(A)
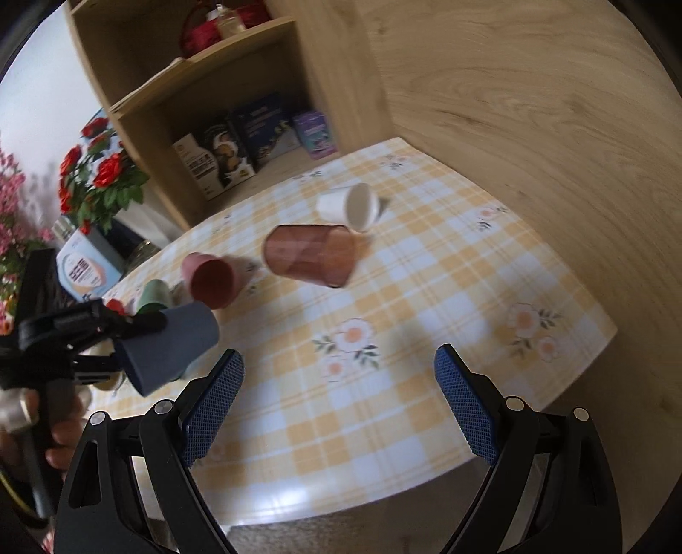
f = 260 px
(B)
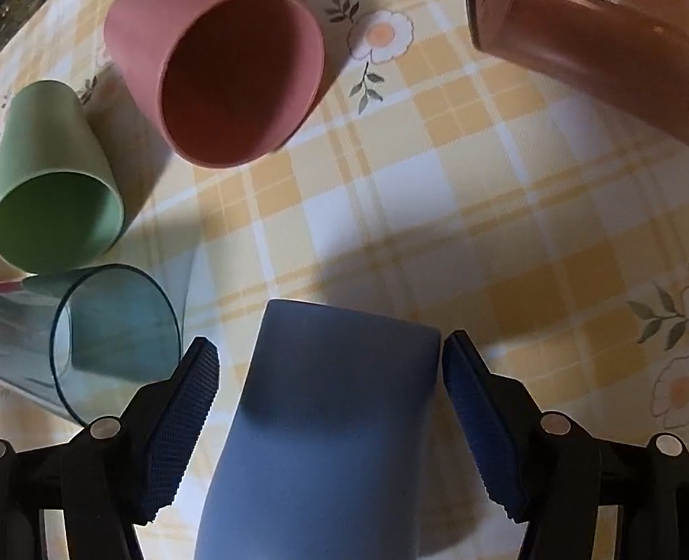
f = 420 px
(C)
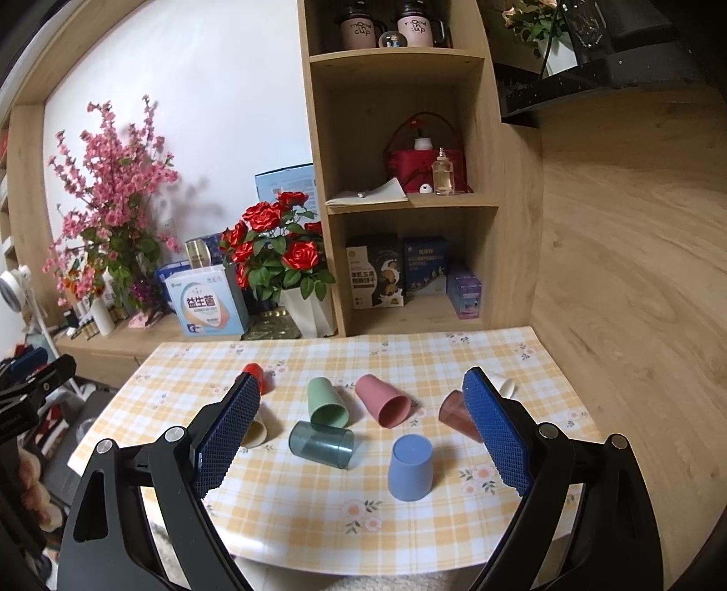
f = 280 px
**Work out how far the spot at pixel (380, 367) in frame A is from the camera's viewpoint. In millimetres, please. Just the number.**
227

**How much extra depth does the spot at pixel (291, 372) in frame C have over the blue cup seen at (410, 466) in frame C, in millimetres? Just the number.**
352

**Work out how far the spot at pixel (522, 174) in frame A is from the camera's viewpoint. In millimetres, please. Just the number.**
241

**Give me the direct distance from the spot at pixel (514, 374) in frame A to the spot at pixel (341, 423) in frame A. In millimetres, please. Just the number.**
156

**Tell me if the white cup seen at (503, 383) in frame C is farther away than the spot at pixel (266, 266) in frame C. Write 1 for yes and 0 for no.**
0

